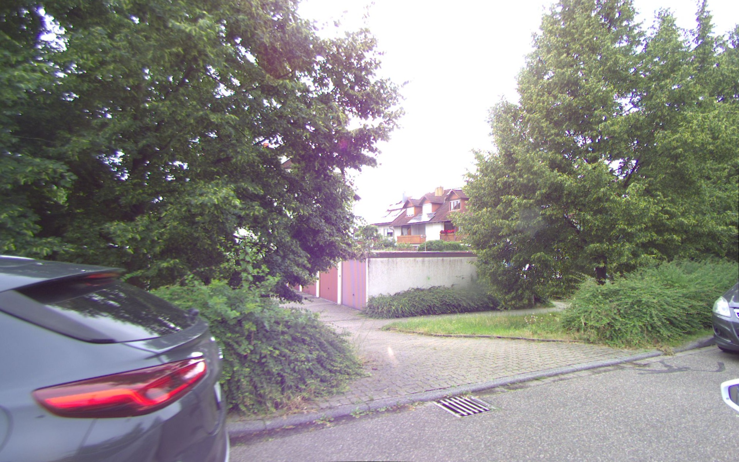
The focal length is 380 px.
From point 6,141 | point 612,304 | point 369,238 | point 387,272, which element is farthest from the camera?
point 369,238

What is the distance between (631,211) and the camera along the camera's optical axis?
8830 mm

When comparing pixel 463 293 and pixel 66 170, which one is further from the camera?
pixel 463 293

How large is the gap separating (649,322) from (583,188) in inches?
172

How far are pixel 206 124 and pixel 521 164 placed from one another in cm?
823

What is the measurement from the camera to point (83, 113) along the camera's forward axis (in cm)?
545

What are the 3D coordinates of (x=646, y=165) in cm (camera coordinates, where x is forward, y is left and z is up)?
(994, -718, 171)

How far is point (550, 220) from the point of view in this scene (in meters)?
10.1

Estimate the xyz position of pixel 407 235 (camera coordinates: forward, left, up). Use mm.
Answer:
(53328, -4871, -261)

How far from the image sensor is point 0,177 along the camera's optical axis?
416 cm

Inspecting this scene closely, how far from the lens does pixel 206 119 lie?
4.73 m

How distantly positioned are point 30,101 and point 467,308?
14980 mm

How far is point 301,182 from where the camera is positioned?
8.13 metres

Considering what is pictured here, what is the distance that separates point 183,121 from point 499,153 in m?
8.98

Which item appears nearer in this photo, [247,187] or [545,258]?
[247,187]

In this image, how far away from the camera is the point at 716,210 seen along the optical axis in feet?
31.7

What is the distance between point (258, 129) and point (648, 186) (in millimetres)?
9473

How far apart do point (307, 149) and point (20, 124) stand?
393 centimetres

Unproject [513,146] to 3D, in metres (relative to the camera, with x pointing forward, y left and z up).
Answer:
(10.16, -3.79, 2.24)

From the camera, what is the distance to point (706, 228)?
30.7 feet

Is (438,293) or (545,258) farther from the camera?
(438,293)

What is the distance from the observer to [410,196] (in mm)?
56149

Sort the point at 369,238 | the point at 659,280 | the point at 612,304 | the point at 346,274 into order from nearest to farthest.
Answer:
the point at 612,304 < the point at 659,280 < the point at 346,274 < the point at 369,238
